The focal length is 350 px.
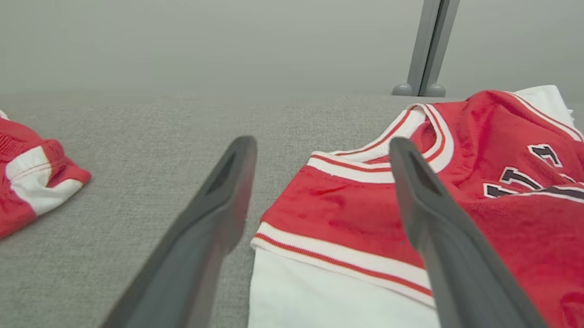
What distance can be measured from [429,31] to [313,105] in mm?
375

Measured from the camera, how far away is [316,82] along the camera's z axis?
0.684 metres

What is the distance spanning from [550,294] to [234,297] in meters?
0.165

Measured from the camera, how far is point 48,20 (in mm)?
649

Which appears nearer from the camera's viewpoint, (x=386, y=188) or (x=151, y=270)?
(x=151, y=270)

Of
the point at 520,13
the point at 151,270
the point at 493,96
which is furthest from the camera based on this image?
the point at 520,13

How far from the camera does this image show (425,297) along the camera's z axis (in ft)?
0.593

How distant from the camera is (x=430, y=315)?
0.583 feet

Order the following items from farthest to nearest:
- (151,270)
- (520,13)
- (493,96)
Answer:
1. (520,13)
2. (493,96)
3. (151,270)

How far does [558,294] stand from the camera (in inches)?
6.67

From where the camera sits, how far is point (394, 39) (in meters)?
0.613

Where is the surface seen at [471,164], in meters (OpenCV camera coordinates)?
(0.140, 0.002, 0.260)

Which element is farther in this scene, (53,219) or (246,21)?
(246,21)

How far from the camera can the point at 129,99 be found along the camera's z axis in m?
0.386

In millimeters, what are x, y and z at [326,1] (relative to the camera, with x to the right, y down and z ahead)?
(59, -284, 580)

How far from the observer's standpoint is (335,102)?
38.0 centimetres

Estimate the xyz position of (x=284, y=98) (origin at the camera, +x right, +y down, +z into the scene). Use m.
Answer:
(-0.009, -0.073, 0.387)

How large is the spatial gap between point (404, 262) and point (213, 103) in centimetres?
26.1

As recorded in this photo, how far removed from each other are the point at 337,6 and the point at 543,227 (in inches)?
20.20

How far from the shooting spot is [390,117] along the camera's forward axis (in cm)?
34.5

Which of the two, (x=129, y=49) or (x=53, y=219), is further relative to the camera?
(x=129, y=49)

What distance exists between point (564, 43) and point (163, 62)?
2.568ft

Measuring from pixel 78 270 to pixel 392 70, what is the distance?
0.593m
